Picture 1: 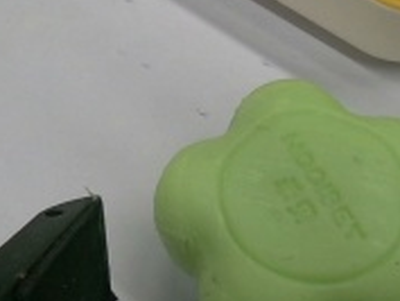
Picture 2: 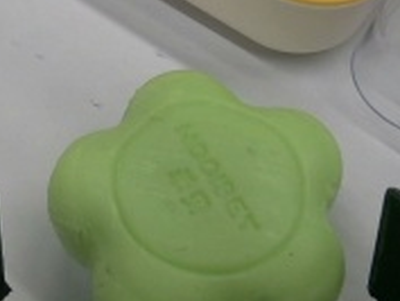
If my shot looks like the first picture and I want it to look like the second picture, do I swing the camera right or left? right
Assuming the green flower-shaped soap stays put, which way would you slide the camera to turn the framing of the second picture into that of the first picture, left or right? left
